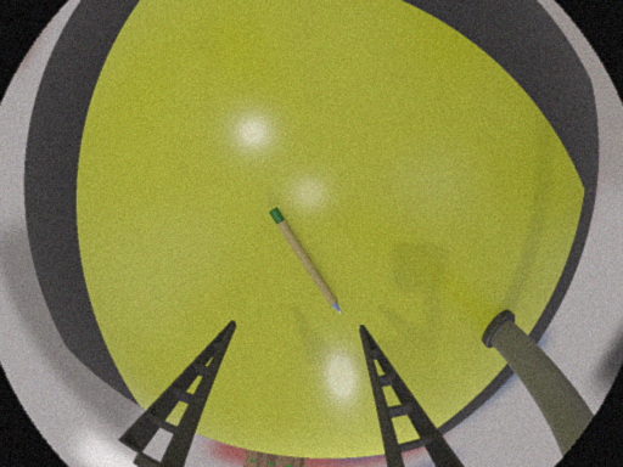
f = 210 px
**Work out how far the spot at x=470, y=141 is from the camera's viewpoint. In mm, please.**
191 millimeters

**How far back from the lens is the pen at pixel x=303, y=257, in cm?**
21.8 centimeters

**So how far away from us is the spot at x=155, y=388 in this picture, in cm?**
33.6 centimeters

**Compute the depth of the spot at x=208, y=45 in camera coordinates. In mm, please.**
156 millimeters

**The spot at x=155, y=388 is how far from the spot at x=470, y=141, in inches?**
32.5 inches

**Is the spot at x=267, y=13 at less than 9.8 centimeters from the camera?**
nope

